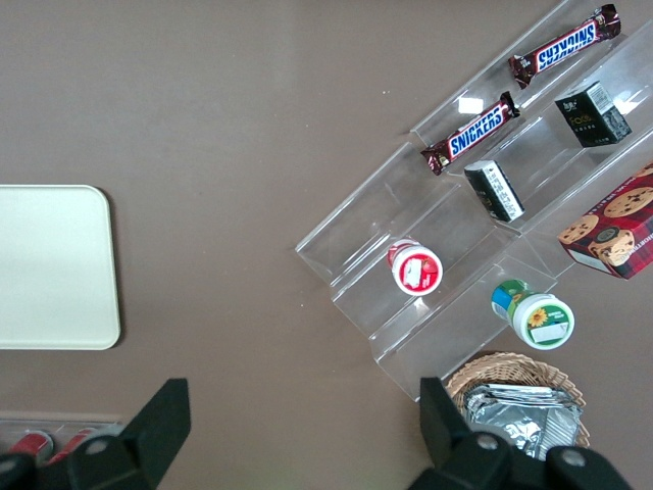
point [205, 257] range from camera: 622 mm
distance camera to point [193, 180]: 603 mm
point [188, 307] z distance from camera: 637 mm
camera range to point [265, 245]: 617 mm
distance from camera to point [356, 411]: 662 mm
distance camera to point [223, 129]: 589 mm
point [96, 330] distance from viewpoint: 642 mm
